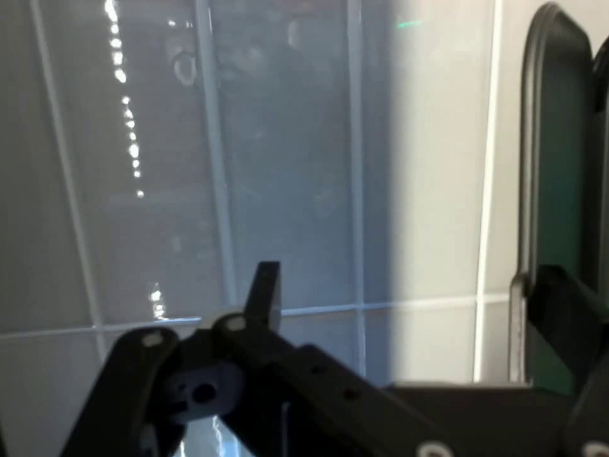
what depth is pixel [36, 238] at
34.0 centimeters
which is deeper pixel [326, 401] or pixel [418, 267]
pixel [418, 267]
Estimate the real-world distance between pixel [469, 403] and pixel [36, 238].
33.7 centimeters
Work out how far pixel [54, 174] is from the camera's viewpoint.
33.0 centimeters
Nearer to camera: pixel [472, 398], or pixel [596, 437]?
pixel [596, 437]
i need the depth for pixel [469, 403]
9.0 centimeters
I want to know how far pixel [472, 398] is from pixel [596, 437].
2.4 centimeters
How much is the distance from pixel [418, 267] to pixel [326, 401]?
31.5 centimeters
